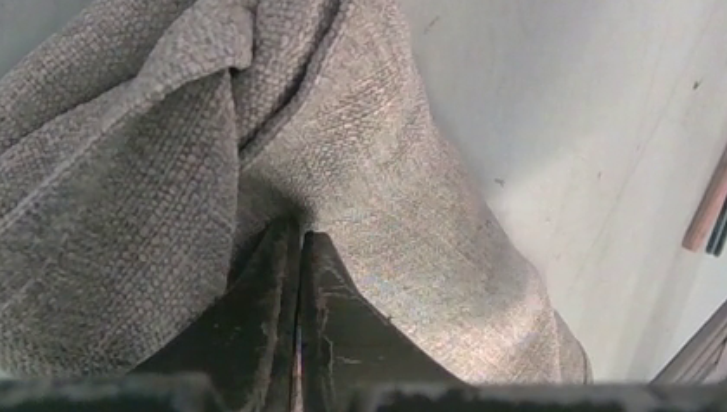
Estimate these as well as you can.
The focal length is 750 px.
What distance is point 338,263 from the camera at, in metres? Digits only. 0.122
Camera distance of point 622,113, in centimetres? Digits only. 30.3
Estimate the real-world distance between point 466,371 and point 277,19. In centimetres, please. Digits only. 13.6
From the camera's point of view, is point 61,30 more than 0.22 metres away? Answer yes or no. No.
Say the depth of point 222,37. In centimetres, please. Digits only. 10.4
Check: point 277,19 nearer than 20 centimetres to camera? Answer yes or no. Yes.
